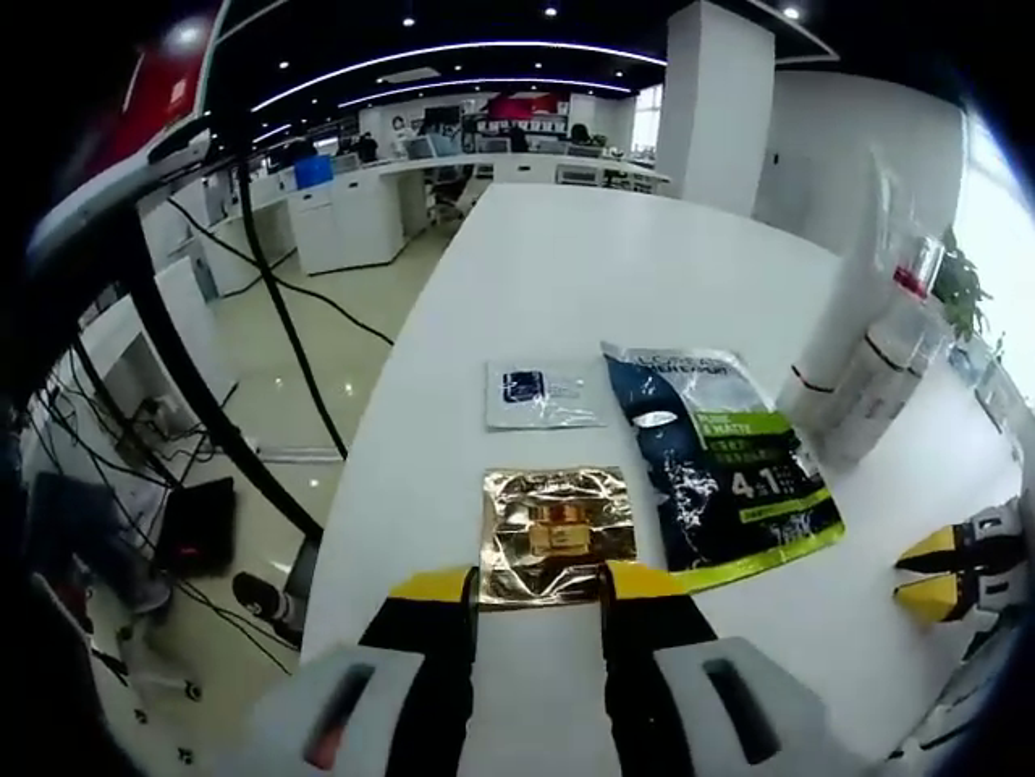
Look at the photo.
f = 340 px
Question: width of the small white packet at (529, 395)?
Answer: around 7 cm

Question: Estimate depth: the small white packet at (529, 395).
Answer: around 19 cm

Question: camera to the gold packet at (555, 522) distance pls
Answer: around 14 cm

